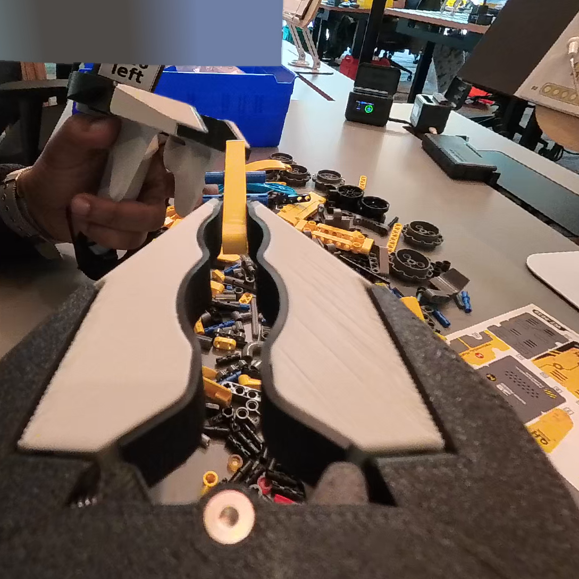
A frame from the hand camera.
Find the depth of the point at (255, 370). (Unit: cm)
=> 28
Which sits closer to the camera, the point at (56, 284) or the point at (466, 110), in this frame?
=> point at (56, 284)
Which object has the greater depth, the point at (288, 371) or the point at (491, 257)?
=> point at (491, 257)
